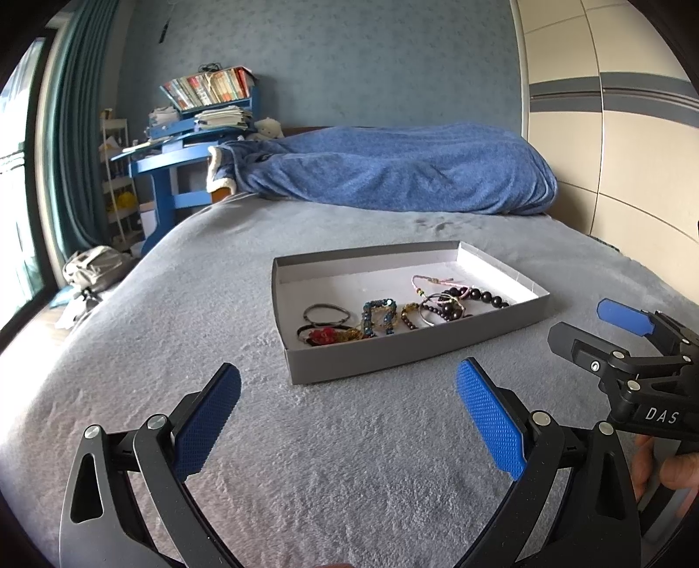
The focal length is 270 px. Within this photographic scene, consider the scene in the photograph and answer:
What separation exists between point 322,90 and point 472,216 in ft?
4.206

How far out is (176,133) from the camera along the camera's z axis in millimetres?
1221

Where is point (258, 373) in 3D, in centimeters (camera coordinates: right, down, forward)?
(-7.4, 6.9, 20.3)

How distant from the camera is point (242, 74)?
112.2 centimetres

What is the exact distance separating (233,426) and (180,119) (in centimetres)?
184.0

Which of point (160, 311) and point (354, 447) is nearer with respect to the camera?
point (354, 447)

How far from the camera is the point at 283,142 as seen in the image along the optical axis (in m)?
1.117

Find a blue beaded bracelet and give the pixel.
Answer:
(379, 316)

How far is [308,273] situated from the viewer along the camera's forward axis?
13.92 inches

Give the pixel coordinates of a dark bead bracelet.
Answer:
(475, 294)

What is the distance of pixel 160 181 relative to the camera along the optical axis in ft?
4.439

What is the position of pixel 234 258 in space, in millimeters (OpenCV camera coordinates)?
(-195, -52, 425)

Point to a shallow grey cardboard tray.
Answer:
[411, 345]

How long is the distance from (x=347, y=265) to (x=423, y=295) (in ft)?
0.386

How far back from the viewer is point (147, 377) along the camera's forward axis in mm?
177

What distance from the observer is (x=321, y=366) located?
0.188m

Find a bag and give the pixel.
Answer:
(92, 269)

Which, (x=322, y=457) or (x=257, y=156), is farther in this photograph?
(x=257, y=156)

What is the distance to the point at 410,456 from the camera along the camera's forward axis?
139mm

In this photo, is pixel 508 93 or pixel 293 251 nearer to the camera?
pixel 293 251

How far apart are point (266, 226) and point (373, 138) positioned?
727 mm
